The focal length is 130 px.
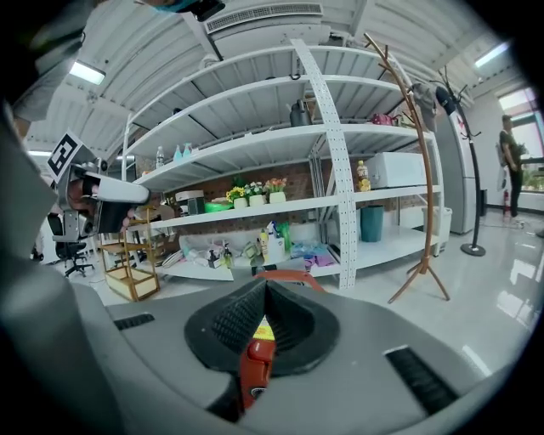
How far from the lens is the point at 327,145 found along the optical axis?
906 mm

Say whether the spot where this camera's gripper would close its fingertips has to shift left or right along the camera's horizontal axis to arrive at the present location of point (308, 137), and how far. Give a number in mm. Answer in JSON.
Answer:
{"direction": "right", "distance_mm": 257}

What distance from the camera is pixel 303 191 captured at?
1.326m

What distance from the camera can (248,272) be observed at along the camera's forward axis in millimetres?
437

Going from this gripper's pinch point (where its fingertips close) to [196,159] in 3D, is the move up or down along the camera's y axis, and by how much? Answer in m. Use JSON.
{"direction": "up", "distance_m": 0.450}

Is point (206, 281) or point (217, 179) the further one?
point (217, 179)

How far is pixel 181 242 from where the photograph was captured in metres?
1.492

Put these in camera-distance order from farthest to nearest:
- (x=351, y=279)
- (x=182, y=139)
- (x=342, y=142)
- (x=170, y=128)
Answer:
(x=182, y=139) → (x=170, y=128) → (x=351, y=279) → (x=342, y=142)

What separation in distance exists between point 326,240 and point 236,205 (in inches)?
37.55

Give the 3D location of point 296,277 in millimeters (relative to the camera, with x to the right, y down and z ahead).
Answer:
(63, 145, 299)

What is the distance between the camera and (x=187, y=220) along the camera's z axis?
0.818m

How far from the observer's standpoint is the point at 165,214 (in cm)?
83.7

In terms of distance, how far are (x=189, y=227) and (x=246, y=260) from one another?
1.071m

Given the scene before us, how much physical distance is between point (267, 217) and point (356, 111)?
1.494 meters

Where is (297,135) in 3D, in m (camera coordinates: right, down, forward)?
(0.152, -0.478, 0.660)

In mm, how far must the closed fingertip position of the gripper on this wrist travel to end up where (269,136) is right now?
773

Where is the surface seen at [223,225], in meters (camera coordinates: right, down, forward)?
(-0.568, 0.084, 1.495)

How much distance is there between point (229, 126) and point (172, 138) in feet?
1.987

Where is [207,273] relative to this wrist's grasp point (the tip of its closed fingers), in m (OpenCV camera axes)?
(-0.462, 0.356, 0.764)

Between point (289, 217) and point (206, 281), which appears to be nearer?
point (206, 281)

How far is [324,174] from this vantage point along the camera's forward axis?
4.122ft

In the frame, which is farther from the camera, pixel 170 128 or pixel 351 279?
pixel 170 128

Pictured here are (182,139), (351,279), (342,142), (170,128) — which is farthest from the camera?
(182,139)

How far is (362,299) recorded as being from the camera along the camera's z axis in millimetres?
600

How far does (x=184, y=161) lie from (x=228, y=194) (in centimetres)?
40.1

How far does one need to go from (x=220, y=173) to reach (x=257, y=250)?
0.909m

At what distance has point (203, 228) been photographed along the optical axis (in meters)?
1.538
